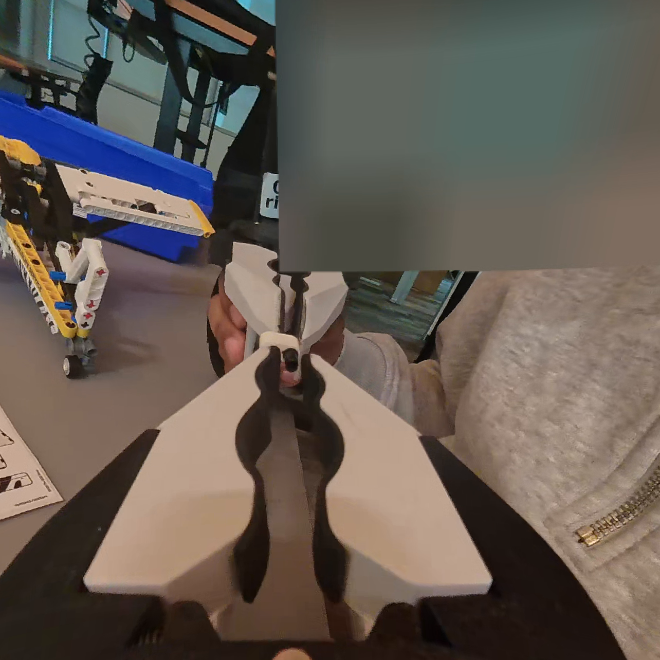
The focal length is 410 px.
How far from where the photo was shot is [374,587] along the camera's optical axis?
6.3cm

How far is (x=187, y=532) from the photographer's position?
2.59 inches

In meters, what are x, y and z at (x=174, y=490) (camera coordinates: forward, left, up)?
(0.074, 0.030, -0.031)

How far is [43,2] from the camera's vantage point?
5.322 meters

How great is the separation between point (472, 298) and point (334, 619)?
0.236 meters

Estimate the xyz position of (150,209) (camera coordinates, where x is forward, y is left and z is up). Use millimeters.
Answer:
(364, 156, 100)

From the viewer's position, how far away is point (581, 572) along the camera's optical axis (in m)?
0.150

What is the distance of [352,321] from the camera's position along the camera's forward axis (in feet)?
10.422

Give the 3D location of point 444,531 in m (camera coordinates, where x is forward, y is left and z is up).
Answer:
(0.070, -0.020, -0.036)

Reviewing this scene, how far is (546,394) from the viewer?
0.201 metres

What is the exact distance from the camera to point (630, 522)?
14.5 cm

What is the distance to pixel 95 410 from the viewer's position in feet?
0.770

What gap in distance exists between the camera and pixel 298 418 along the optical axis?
0.321 meters
